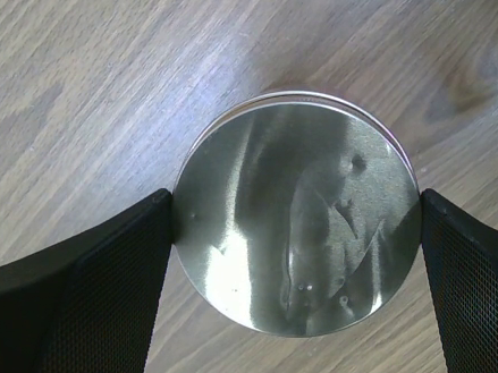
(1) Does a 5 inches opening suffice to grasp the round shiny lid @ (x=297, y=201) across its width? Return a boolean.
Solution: True
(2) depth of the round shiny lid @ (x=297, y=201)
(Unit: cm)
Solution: It's 13.5 centimeters away.
